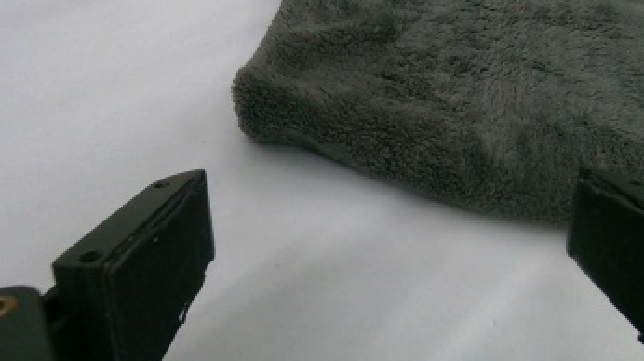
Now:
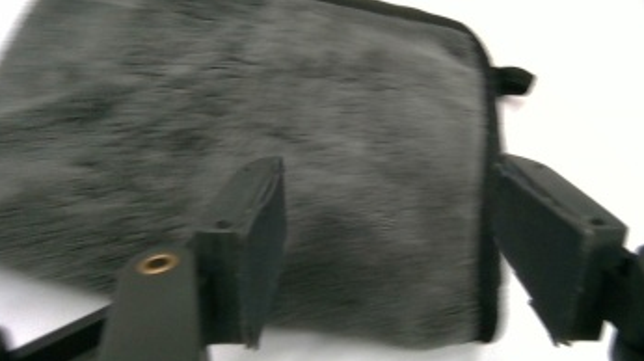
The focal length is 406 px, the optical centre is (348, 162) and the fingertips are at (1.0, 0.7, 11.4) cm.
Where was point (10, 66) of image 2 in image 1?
out of view
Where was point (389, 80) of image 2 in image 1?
[623, 31]
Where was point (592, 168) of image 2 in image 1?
out of view
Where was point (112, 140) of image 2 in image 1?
[404, 60]
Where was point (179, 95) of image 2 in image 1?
[444, 30]
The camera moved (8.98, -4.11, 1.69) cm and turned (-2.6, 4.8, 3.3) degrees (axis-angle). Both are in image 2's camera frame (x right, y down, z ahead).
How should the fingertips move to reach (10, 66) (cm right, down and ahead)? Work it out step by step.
Match in image 1: out of view, so can't triangulate
Estimated depth ~ 15.2 cm
Right of the camera = (x - centre x) * depth / focal length = (10 - 348) * 15.2 / 406 = -12.7 cm
Down from the camera = (y - centre y) * depth / focal length = (66 - 162) * 15.2 / 406 = -3.6 cm
Offset = (right, down, depth) - fingertips = (-12.7, -3.6, 15.2) - (1.0, 0.7, 11.4) = (-13.7, -4.3, 3.8) cm
Between the fingers? no
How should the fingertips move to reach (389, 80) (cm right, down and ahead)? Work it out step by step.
Match in image 1: (623, 31)
Lens distortion: small
Corrected for the turn = (623, 31) rotated by (2.6, -4.8, -3.3) degrees = (572, 3)
Disparity in x = 572 - 389 = 183 px
Pixels from centre = 572 - 348 = 224 px
Depth = (focal length * move right - pixels from centre * move ahead) / disparity = (406 * 8.98 - 224 * 1.69) / 183 = (3645.88 - 378.56) / 183 = 3267.32 / 183 = 17.9 cm
Right of the camera = (x - centre x) * depth / focal length = (389 - 348) * 17.9 / 406 = 1.8 cm
Down from the camera = (y - centre y) * depth / focal length = (80 - 162) * 17.9 / 406 = -3.6 cm
Offset = (right, down, depth) - fingertips = (1.8, -3.6, 17.9) - (1.0, 0.7, 11.4) = (0.8, -4.3, 6.5) cm
Between the fingers? no
